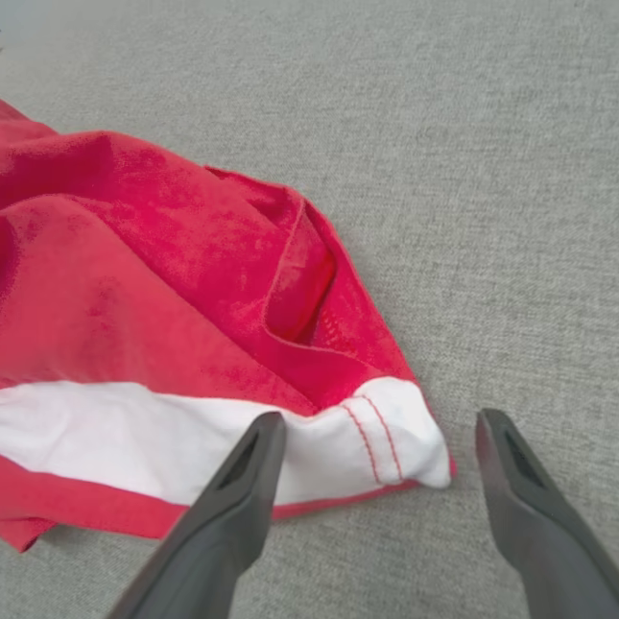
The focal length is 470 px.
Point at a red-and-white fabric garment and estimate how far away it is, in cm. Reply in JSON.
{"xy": [56, 299], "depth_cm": 13.9}
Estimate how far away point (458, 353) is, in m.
0.126
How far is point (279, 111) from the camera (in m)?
0.199
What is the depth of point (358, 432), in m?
0.102
